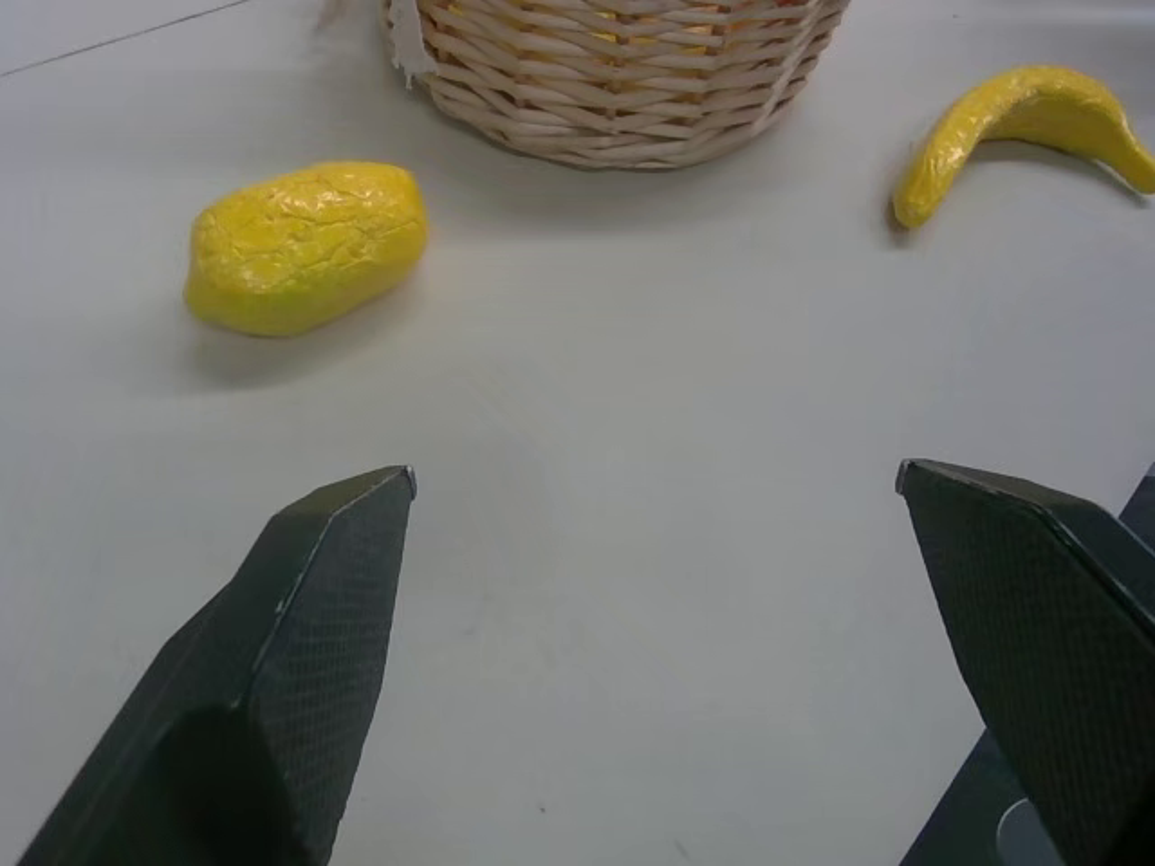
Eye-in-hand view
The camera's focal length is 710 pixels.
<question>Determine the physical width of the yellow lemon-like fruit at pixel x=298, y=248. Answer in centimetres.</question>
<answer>4.4</answer>
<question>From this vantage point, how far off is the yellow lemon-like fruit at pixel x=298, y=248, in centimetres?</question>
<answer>20.7</answer>
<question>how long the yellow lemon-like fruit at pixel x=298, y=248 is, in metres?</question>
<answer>0.075</answer>
